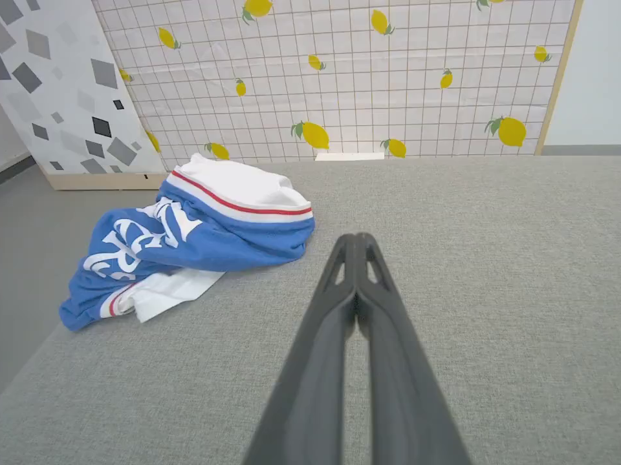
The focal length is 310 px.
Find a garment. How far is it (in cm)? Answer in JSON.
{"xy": [228, 221], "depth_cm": 29.3}
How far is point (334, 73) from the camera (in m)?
0.867
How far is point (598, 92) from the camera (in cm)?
96.2
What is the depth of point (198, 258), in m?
0.268
